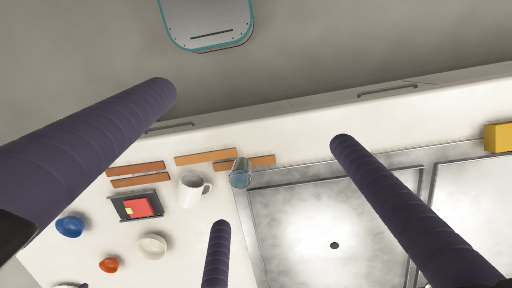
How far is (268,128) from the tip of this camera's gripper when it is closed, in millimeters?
507

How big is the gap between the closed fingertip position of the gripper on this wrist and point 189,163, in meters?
0.589

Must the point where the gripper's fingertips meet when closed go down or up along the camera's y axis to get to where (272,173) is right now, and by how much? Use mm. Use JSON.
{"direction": "down", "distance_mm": 92}

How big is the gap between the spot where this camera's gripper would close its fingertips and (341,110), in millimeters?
561

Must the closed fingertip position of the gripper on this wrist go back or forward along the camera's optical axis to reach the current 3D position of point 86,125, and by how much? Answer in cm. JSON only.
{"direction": "back", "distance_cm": 9.0}

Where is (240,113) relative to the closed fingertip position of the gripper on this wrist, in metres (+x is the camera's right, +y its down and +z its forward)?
(-0.088, -0.201, 1.092)

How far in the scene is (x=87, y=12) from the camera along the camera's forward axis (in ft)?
4.291

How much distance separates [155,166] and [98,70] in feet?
4.121

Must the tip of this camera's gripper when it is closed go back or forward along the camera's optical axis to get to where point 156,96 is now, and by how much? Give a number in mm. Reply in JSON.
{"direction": "back", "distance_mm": 54}

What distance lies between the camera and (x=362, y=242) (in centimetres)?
79.6

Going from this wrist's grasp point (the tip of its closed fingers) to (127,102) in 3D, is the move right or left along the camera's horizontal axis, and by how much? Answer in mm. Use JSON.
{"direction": "left", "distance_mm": 37}

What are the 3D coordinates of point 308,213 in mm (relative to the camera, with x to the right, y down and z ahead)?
(199, 263, 748)

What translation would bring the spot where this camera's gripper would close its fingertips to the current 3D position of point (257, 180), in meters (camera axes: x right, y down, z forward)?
(0.014, 0.118, 0.559)

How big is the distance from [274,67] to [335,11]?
1.680 ft

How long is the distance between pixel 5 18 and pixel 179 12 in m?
1.300

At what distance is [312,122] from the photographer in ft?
2.071

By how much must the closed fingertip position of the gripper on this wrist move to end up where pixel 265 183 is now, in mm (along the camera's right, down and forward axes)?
(42, 130, 563)

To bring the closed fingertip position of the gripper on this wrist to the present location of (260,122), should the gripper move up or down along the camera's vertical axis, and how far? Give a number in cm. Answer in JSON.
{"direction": "up", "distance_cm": 8.0}

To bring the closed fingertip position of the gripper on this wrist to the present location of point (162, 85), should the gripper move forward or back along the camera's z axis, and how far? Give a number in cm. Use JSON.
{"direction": "back", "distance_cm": 4.4}

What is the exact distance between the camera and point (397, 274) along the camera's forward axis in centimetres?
86.0
